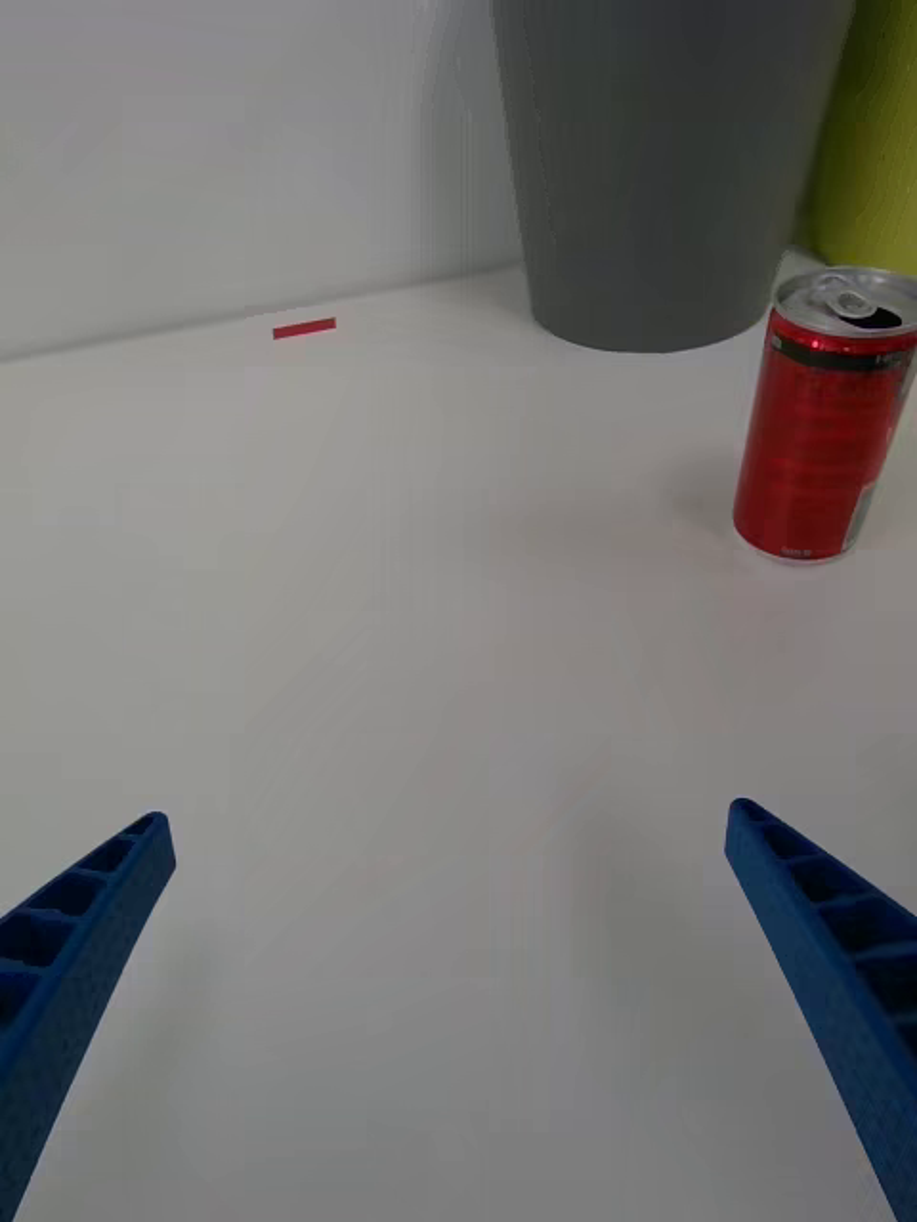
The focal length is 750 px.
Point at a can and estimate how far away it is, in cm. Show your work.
Pixel: (822, 422)
Edges: (801, 560), (857, 267)
Apparent span = √((857 − 801)² + (560 − 267)²) = 298 px
Actual span ≈ 11.0 cm
Distance from the camera = focal length × actual span ÷ apparent span = 750 × 11.0 ÷ 298 = 27.7 cm
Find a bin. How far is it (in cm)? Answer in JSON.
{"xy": [660, 170], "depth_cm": 37.7}
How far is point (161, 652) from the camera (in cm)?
30.8
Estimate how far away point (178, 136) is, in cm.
47.9
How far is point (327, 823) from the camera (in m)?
0.24
